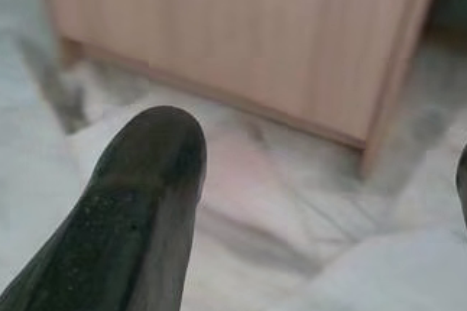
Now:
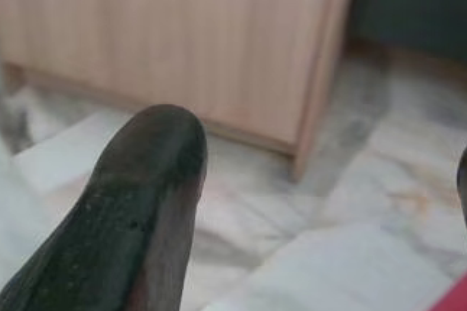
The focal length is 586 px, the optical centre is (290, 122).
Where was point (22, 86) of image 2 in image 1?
[79, 60]
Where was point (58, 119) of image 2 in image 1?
[115, 98]
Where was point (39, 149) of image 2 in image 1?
[94, 130]
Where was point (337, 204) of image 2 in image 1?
[408, 207]
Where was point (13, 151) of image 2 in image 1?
[68, 130]
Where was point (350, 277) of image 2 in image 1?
[419, 291]
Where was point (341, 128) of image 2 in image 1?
[416, 120]
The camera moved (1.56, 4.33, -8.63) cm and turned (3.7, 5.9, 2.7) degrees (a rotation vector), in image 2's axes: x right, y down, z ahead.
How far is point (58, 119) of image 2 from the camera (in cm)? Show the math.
In image 1: (115, 98)
Lens distortion: small
With the camera's turn undone = (115, 98) rotated by (-3.7, -5.9, -2.7) degrees = (47, 146)
Shift in y = 146 − 119 = 27 px
Pixels from centre = 146 − 122 = 24 px
Depth = (focal length × move down − pixels from centre × move ahead) ÷ shift = (586 × 4.33 − 24 × (-8.63)) ÷ 27 = (2537.38 − (-207.12)) ÷ 27 = 2744.5 ÷ 27 = 101.6 cm
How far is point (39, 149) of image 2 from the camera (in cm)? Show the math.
In image 1: (94, 130)
Lens distortion: small
With the camera's turn undone = (94, 130) rotated by (-3.7, -5.9, -2.7) degrees = (25, 180)
Shift in y = 180 − 149 = 31 px
Pixels from centre = 180 − 122 = 58 px
Depth = (focal length × move down − pixels from centre × move ahead) ÷ shift = (586 × 4.33 − 58 × (-8.63)) ÷ 31 = (2537.38 − (-500.54)) ÷ 31 = 3037.92 ÷ 31 = 98.0 cm
